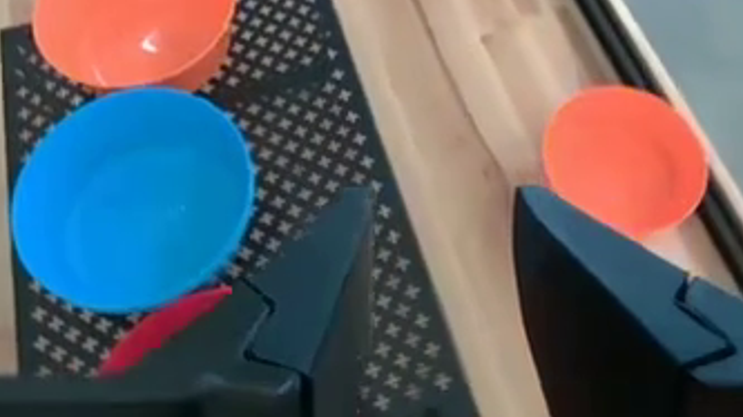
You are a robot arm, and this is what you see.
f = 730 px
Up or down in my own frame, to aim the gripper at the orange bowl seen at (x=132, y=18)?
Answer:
down
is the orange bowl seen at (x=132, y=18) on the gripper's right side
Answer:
no
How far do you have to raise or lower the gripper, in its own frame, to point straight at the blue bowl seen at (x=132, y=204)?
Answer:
0.135 m down
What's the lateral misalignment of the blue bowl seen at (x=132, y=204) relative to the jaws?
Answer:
0.152 m left
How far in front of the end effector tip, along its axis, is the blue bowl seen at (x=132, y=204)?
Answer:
0.259 m
